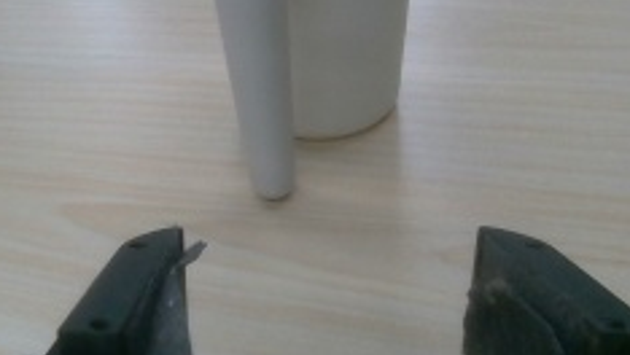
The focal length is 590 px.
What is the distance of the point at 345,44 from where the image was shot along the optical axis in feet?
0.737

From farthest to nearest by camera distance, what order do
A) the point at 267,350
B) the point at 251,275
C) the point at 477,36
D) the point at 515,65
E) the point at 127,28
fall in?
1. the point at 127,28
2. the point at 477,36
3. the point at 515,65
4. the point at 251,275
5. the point at 267,350

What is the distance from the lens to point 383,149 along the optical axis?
0.813ft

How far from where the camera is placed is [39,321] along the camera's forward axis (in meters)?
0.186

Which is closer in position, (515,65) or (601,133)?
(601,133)

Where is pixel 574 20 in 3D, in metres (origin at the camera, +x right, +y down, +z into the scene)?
(0.135, -0.082, 0.324)

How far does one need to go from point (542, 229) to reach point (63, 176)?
0.625ft

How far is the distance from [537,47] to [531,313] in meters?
0.253

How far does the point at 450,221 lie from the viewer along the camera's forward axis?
21.5cm

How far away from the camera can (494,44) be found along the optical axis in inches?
12.18

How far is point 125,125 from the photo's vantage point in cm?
27.0

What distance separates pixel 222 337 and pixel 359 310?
0.045 metres

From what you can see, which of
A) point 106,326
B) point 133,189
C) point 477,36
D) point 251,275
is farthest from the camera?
point 477,36

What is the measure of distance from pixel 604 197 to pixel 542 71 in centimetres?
8.8

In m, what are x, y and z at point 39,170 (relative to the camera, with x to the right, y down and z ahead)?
(-0.120, -0.003, 0.247)

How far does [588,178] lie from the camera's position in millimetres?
229

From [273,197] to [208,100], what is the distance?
80 mm

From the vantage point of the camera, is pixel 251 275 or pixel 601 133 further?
pixel 601 133

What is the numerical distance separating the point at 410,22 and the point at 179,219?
0.593 ft

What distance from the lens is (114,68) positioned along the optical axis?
0.310 m

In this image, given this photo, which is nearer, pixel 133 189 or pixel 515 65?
pixel 133 189

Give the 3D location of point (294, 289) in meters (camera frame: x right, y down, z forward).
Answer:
(-0.007, 0.038, 0.194)

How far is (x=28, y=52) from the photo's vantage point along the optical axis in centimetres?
32.8
